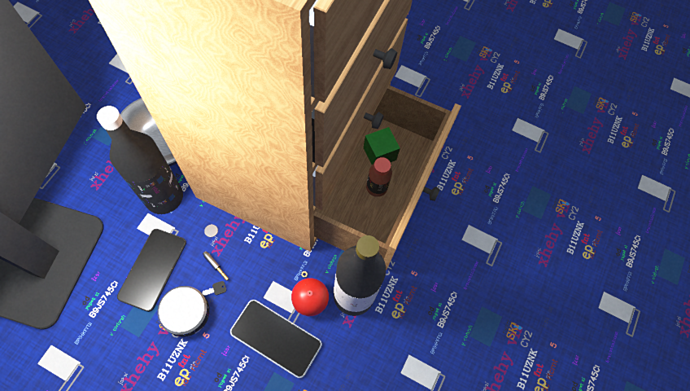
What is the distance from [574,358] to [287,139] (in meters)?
0.69

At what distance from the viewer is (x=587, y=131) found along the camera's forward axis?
1148 mm

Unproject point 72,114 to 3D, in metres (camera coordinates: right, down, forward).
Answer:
(-0.486, -0.145, 0.948)

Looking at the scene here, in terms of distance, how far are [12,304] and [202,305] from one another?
0.34m

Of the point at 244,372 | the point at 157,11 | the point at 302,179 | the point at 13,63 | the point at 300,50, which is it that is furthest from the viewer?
the point at 244,372

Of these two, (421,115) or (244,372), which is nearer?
(244,372)

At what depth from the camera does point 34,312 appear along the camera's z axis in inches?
36.83

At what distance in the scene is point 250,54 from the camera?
0.51 m

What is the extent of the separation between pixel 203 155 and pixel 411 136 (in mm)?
459

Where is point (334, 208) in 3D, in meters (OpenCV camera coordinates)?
(-0.020, 0.024, 1.030)

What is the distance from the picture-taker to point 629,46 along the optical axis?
48.98 inches

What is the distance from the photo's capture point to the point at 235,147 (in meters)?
0.72

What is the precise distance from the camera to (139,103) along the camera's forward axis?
1.07 metres

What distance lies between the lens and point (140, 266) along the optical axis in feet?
3.21

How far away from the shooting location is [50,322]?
3.052 feet

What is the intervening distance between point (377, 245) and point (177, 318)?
1.379 ft

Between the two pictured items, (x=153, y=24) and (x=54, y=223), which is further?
(x=54, y=223)
